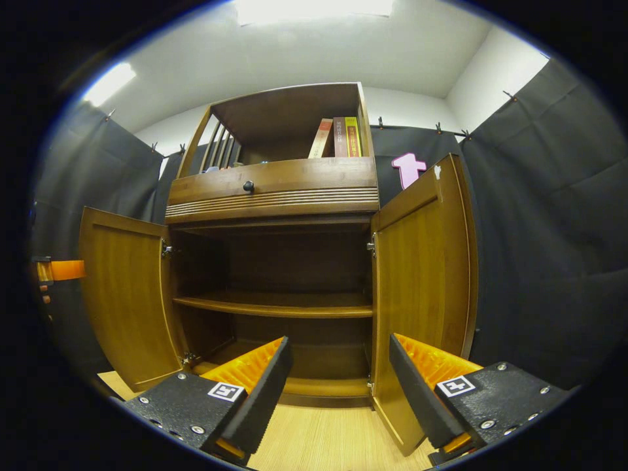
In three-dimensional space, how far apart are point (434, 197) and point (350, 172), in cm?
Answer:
30.8 cm
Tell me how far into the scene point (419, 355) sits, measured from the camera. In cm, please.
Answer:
9.4 cm
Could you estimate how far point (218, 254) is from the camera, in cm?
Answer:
80.5 cm
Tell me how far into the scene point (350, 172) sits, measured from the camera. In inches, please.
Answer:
18.2 in
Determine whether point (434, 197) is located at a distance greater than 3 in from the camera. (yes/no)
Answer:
Yes
